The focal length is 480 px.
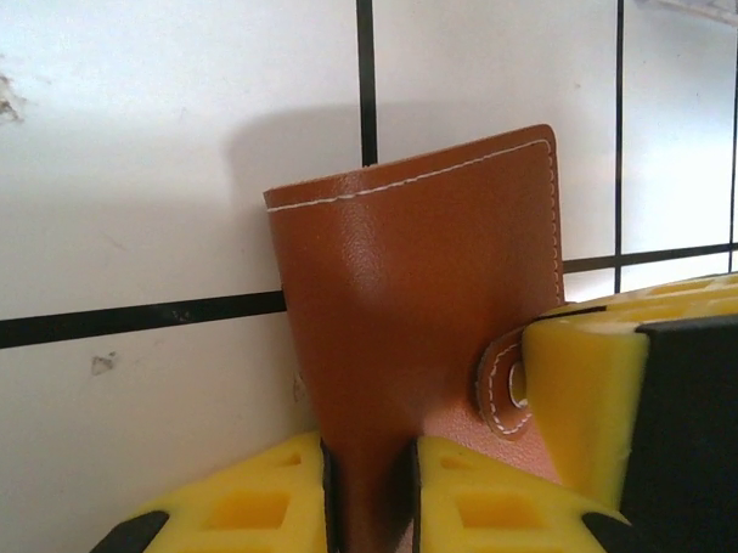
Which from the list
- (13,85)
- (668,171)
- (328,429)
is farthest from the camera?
(668,171)

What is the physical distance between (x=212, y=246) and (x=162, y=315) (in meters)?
0.01

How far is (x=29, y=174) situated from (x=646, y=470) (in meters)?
0.10

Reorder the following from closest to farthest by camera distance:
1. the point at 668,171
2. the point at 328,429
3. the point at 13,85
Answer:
the point at 13,85 → the point at 328,429 → the point at 668,171

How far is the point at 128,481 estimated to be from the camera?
0.07 meters

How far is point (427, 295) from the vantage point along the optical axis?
0.293 ft

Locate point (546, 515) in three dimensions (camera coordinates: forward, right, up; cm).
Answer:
(6.2, 2.3, -3.1)

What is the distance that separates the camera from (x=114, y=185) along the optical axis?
7.2 cm

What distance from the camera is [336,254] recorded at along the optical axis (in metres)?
0.08

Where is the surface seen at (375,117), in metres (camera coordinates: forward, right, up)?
(0.100, 0.001, 0.033)

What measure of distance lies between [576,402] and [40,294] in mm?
85

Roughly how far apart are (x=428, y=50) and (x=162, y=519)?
0.10 meters

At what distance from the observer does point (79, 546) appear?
7.1cm

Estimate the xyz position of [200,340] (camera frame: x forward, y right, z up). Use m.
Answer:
(0.081, -0.029, -0.011)

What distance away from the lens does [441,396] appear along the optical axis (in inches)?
3.71

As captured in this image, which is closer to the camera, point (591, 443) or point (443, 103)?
point (591, 443)

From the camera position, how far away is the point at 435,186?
8.9cm

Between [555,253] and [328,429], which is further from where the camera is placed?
[555,253]

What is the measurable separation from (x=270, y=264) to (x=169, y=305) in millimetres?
19

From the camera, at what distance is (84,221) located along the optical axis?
0.07 m

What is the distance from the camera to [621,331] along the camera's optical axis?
7.1 centimetres

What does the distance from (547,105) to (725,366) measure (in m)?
0.09

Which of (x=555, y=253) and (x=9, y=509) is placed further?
(x=555, y=253)
